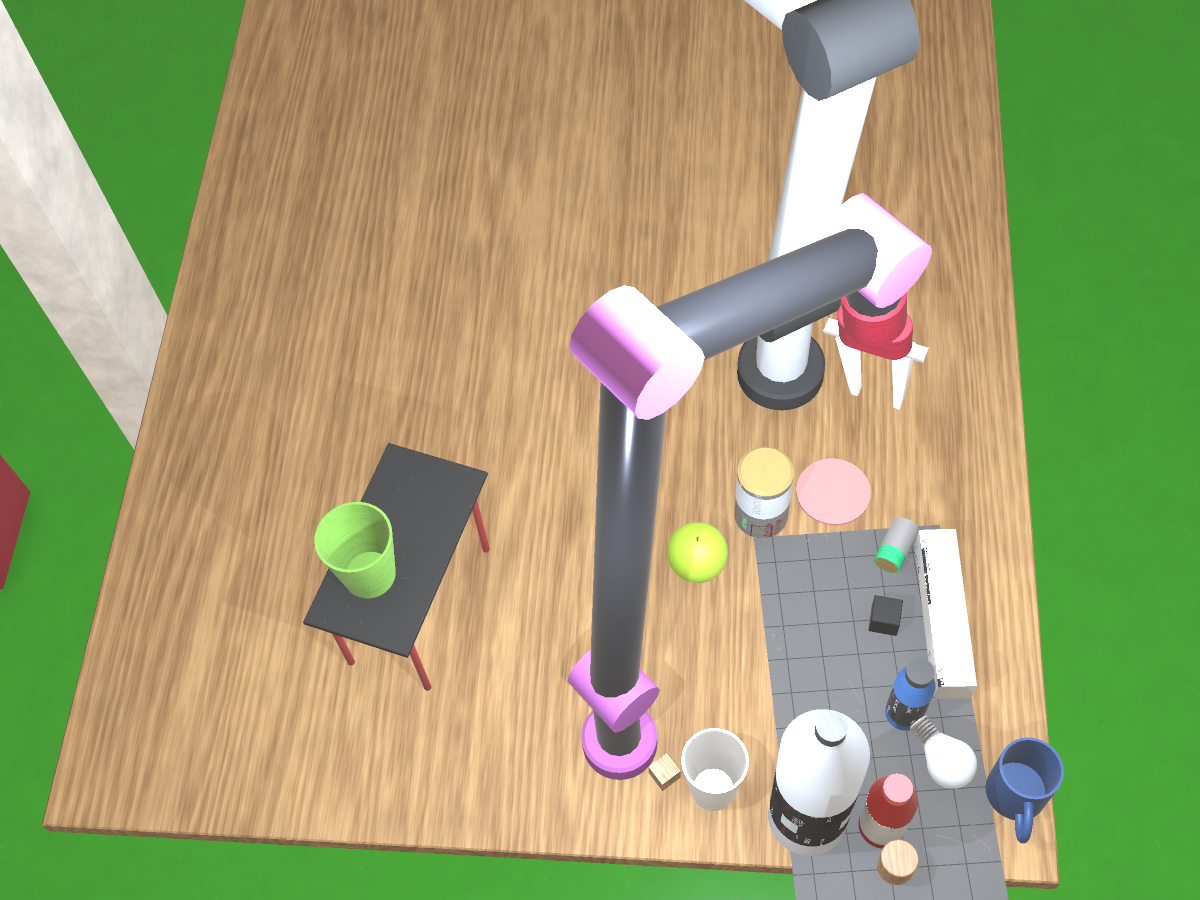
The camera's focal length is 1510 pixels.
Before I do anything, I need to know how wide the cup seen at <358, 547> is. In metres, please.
I'd put it at 0.10 m.
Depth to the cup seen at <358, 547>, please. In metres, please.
1.67 m or so.
